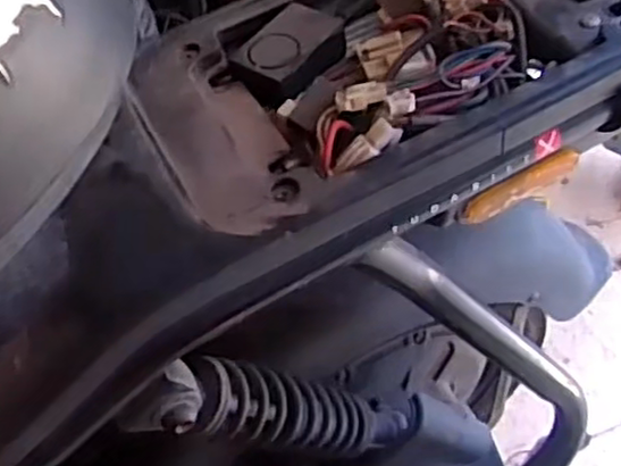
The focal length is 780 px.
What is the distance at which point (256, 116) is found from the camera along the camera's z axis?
385mm

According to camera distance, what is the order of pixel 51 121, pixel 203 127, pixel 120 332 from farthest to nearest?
pixel 203 127 > pixel 120 332 > pixel 51 121

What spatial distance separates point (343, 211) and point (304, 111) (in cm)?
6.4

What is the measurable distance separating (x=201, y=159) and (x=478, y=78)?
135mm

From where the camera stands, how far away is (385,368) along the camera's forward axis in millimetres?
595

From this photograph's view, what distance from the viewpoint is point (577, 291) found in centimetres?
61.8

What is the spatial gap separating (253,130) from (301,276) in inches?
3.17

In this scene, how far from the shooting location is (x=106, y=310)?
0.330 m

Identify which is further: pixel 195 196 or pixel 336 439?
pixel 336 439

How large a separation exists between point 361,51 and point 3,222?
0.752 feet

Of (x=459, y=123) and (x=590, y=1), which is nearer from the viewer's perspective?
(x=459, y=123)

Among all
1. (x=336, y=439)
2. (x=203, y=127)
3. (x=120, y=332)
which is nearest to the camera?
(x=120, y=332)

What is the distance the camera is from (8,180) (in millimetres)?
219

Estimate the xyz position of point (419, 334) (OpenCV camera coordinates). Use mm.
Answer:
(84, 78, 592)

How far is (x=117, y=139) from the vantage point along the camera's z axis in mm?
372

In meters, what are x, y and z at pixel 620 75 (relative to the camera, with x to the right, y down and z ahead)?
(0.147, -0.074, 0.361)

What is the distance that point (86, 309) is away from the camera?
1.092 ft

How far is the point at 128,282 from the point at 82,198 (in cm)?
5.8

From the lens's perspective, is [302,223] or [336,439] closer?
[302,223]

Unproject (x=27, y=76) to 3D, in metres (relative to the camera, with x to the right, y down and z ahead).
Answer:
(-0.072, -0.040, 0.208)

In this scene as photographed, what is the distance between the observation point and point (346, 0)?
0.432 m

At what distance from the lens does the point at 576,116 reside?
0.367 meters

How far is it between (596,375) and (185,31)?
743 mm
